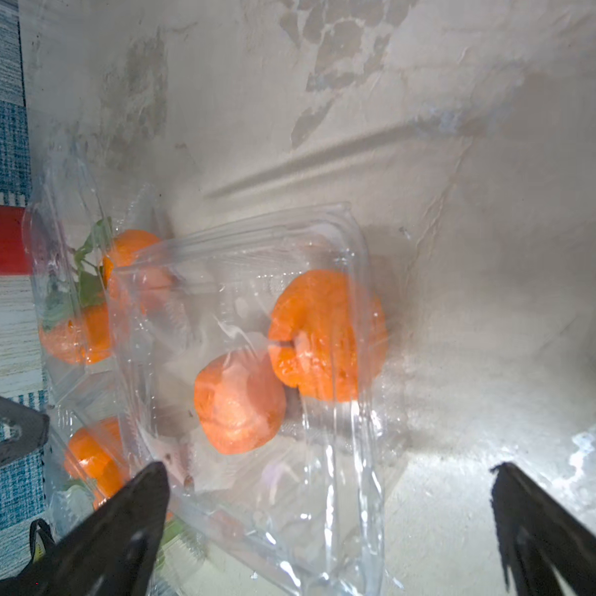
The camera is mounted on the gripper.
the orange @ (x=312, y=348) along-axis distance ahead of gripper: 6.6 cm
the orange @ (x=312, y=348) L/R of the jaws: left
